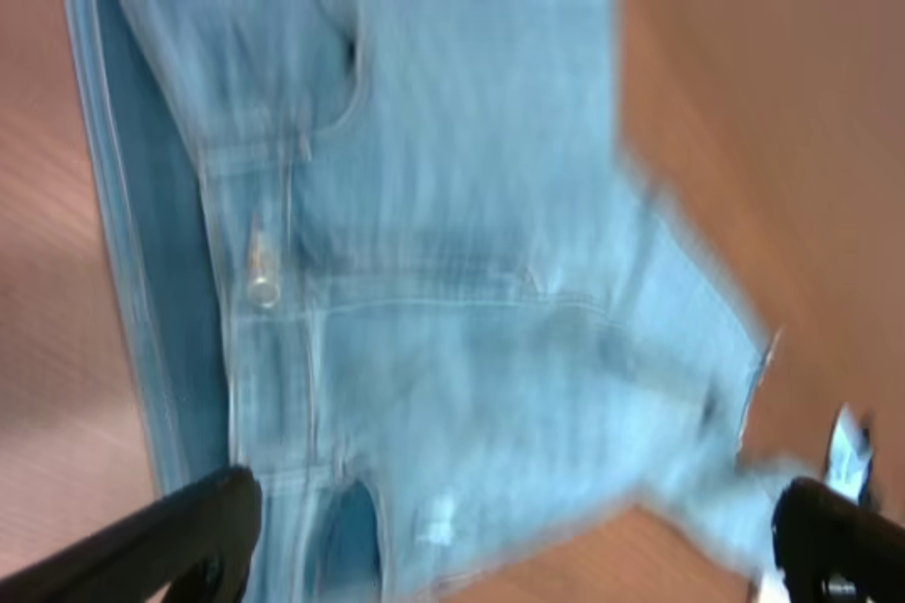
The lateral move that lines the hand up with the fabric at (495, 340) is 1.7 cm left.
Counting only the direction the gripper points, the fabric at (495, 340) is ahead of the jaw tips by 25.4 cm.
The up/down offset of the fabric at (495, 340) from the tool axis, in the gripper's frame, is 11.6 cm down.
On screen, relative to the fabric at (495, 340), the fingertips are lower.
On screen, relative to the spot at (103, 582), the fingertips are higher.
